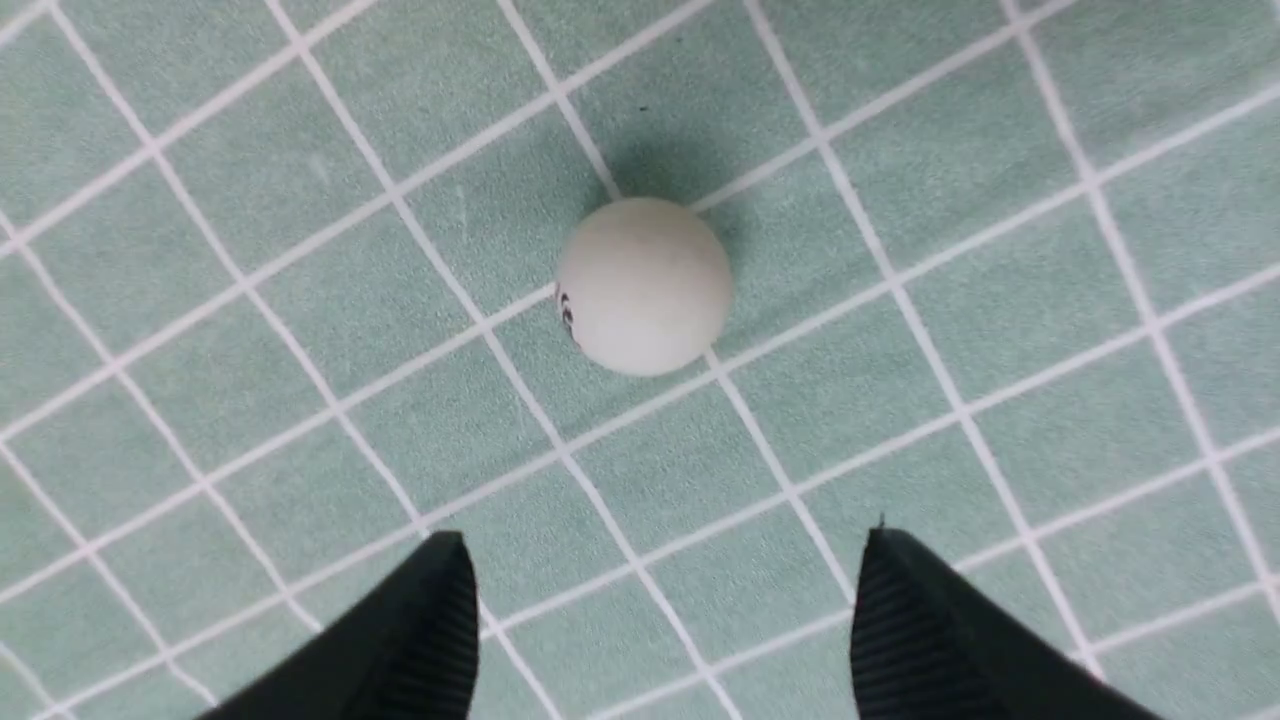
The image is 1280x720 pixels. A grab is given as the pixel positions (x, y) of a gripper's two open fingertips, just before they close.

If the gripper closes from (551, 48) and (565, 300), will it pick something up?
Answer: No

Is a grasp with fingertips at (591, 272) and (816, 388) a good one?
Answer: No

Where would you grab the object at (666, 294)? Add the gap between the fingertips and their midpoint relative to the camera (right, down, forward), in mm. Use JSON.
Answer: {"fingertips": [[530, 218], [766, 323]], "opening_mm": 61, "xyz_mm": [1, -24, 213]}

